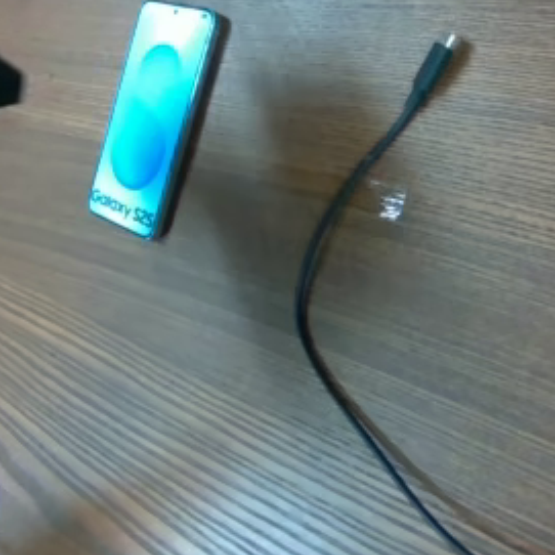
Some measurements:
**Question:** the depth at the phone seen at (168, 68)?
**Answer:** Approx. 41.1 cm

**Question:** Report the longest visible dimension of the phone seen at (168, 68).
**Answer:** Approx. 14.2 cm

